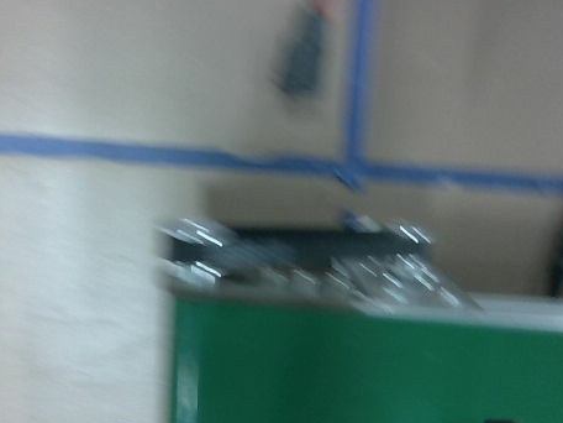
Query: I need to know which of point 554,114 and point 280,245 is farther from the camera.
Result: The more distant is point 554,114.
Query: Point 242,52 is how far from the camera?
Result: Estimated at 28.0 cm.
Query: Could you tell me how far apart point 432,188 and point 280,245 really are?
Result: I get 10.6 cm.
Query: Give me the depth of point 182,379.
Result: Point 182,379 sits about 23.9 cm away.
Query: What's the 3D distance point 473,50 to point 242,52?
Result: Straight line: 11.4 cm.
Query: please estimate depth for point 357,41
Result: 28.4 cm from the camera.
